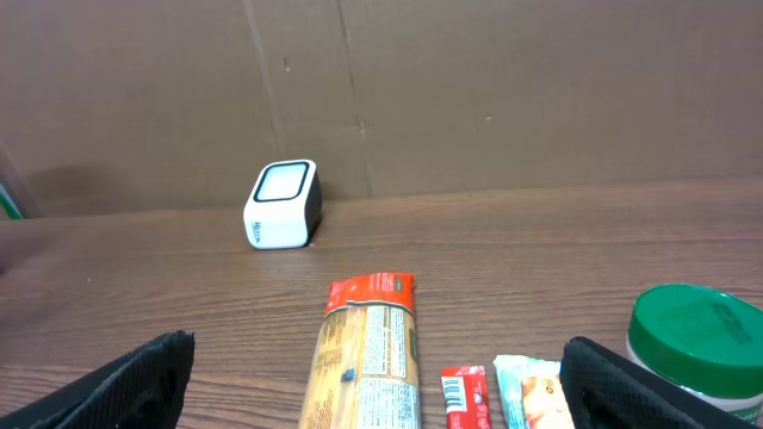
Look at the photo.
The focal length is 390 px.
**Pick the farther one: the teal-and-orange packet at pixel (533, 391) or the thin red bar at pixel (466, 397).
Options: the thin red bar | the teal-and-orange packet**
the thin red bar

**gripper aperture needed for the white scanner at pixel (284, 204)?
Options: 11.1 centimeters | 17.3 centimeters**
11.1 centimeters

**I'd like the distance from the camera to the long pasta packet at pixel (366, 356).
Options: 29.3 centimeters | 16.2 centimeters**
29.3 centimeters

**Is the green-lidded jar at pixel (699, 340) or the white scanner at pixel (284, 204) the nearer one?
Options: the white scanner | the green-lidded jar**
the green-lidded jar

